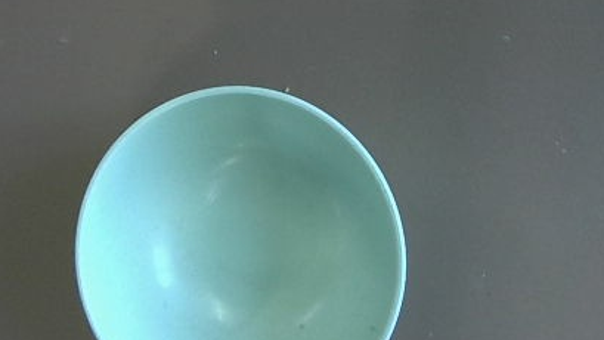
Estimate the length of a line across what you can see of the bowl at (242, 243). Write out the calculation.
True size ≈ 13.4 cm
Opposite edges: (77, 273), (403, 243)
Size in the image = √((403 − 77)² + (273 − 243)²) = 327 px
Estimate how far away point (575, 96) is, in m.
0.302
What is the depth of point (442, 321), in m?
0.309
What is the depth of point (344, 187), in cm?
30.0
